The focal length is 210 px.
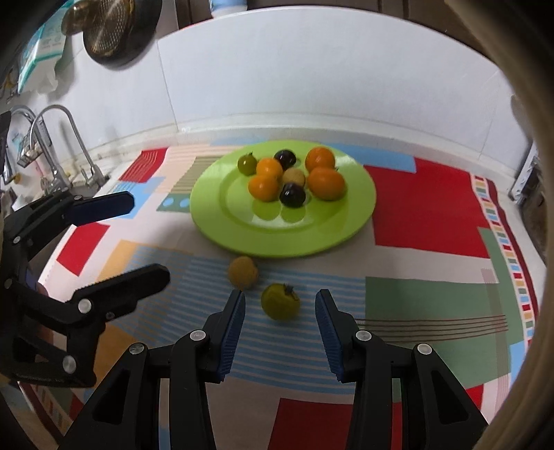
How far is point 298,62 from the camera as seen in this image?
227 mm

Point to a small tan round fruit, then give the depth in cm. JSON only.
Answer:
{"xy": [243, 272], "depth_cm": 16.5}

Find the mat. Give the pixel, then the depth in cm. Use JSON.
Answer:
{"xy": [429, 204], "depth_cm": 23.0}

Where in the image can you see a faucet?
(55, 167)

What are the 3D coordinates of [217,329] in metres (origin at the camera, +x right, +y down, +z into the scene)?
(-0.027, 0.039, 0.083)

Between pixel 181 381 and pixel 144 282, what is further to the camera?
pixel 144 282

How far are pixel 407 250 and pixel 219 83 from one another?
0.356 metres

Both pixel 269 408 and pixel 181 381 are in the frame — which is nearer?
pixel 181 381

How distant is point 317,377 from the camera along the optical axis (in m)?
0.126

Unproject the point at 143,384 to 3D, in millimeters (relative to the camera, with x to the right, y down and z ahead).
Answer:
(-46, 49, 48)

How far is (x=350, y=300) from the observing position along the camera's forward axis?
163 millimetres

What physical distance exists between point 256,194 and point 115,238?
0.673ft

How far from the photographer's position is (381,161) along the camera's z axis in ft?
0.933

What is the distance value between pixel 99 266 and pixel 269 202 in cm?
23.6

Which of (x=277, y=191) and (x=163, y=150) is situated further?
(x=163, y=150)

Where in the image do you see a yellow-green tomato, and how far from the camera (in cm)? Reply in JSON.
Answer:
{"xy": [280, 301], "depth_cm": 14.5}

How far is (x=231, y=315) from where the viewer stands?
0.308ft

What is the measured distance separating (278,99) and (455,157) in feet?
1.030

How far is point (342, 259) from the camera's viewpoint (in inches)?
7.48

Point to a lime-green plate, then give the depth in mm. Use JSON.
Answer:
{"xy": [222, 211], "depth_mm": 225}

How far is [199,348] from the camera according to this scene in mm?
70

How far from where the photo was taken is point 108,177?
366 millimetres
